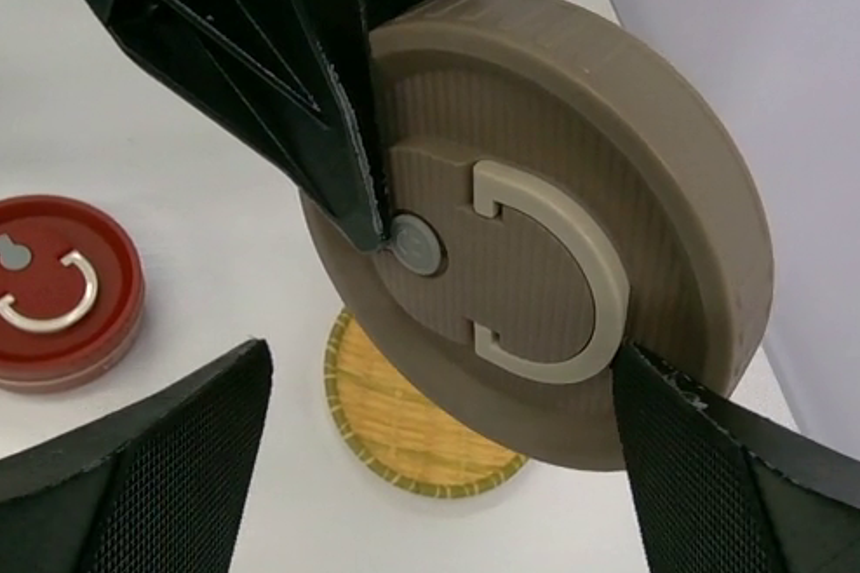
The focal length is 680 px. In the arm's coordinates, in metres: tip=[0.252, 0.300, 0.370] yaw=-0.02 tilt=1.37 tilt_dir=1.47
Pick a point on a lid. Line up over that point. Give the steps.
Lid: pixel (32, 283)
Spot straight below the gripper: (241, 527)
Offset right in the picture ~ -0.146 m
Offset up in the picture ~ 0.124 m
Picture right, in the arm's axes = (cos(yaw), sin(yaw)) = (cos(-0.02), sin(-0.02)) = (1.000, -0.020)
Picture up, in the arm's axes = (-sin(yaw), cos(yaw)) = (0.020, 1.000)
Move = offset right * picture right + offset up * picture up = -0.146 * (1.000, -0.020) + 0.124 * (0.020, 1.000) = (-0.144, 0.127) m
New position = tip + move = (0.252, 0.300) + (-0.144, 0.127) = (0.108, 0.427) m
Distance to move = sqrt((-0.144)**2 + 0.127**2) = 0.192 m
Lined up already (within 0.02 m)? 0.192 >= 0.02, so no
